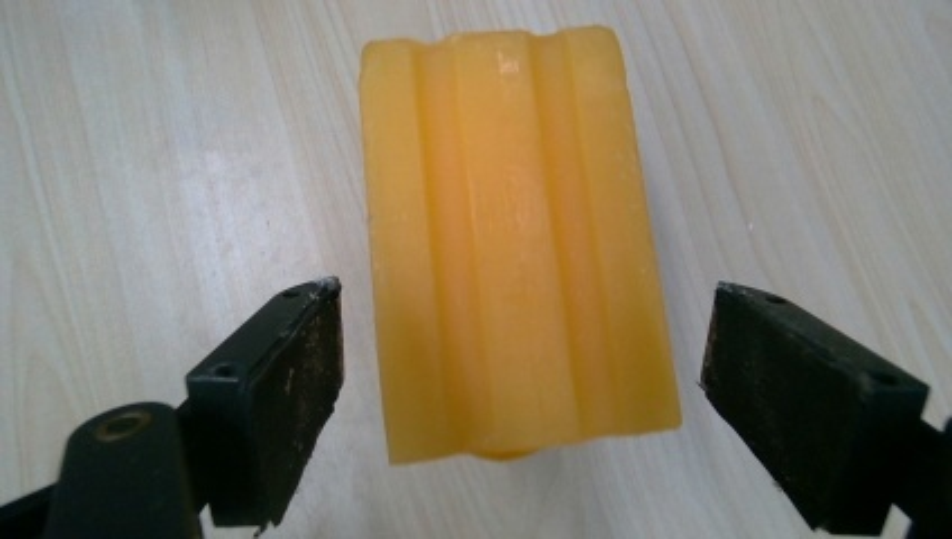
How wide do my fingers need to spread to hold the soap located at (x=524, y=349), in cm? 7.0cm
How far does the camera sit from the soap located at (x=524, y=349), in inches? 4.5in
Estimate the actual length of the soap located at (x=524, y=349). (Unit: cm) 10.5cm
